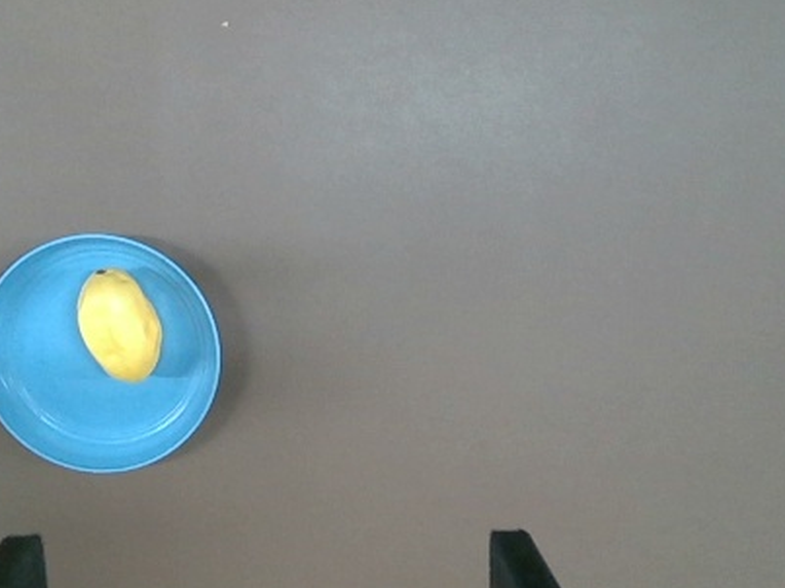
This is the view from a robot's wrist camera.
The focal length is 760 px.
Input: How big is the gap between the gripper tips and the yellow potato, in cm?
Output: 41.5 cm.
